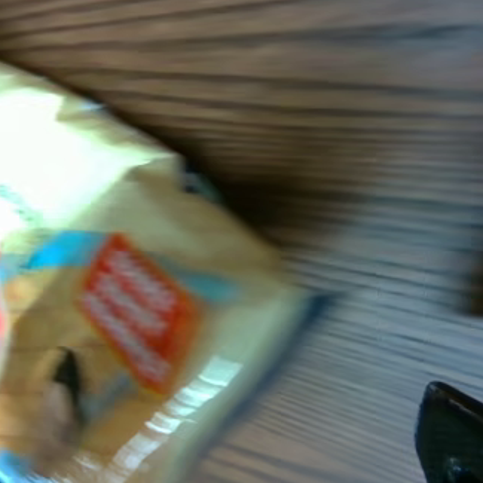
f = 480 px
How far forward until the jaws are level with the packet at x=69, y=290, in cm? ~3.1 cm
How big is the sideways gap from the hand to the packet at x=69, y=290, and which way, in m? left: 0.028 m
